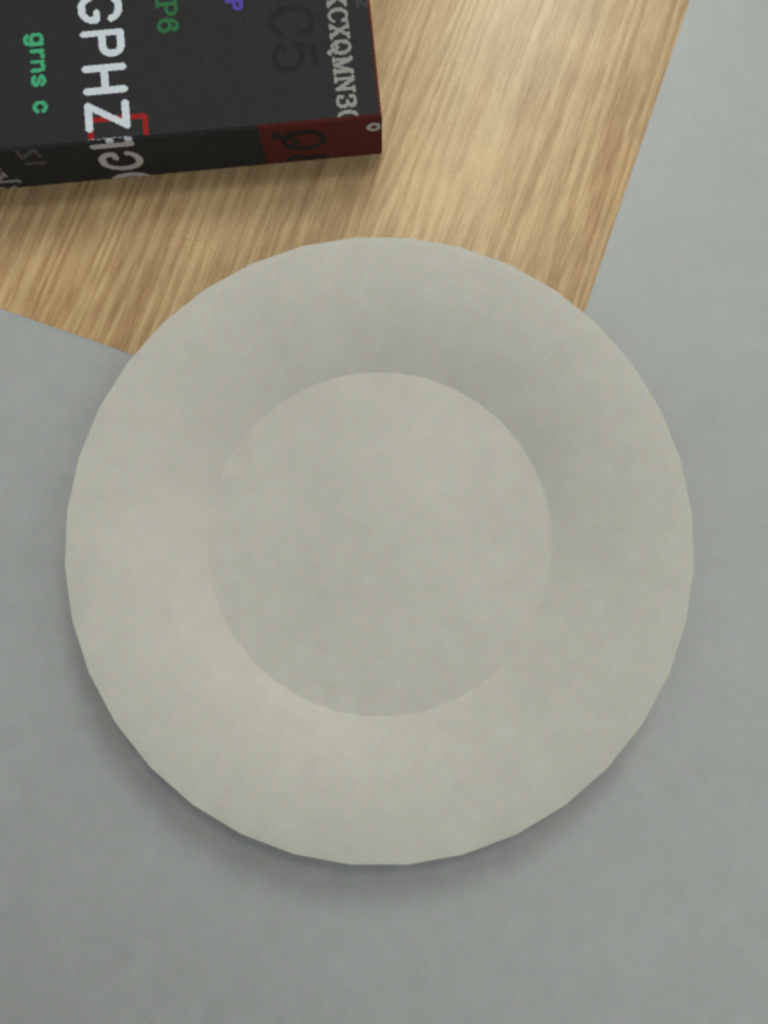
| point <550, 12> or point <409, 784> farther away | point <550, 12> |
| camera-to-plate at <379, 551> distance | 26.3 centimetres |
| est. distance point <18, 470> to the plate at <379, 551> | 13.1 centimetres |
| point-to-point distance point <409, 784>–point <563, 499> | 10.8 centimetres |
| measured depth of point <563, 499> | 26.3 centimetres |
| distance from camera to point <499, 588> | 26.2 centimetres |
